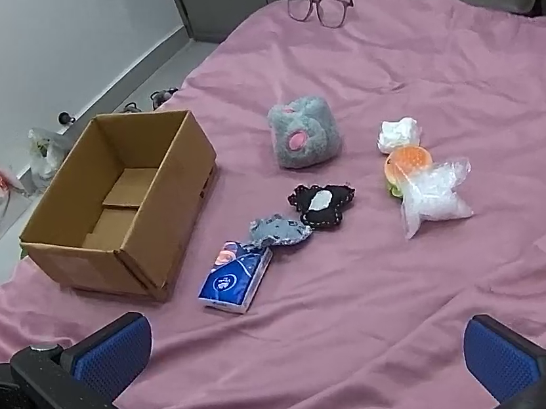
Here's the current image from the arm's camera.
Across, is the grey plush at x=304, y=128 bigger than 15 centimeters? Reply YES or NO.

NO

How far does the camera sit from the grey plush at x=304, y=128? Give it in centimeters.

about 52.5 centimeters

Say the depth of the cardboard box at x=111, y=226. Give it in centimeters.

about 58.1 centimeters

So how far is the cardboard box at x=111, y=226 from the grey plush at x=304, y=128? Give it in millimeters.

about 271 millimeters

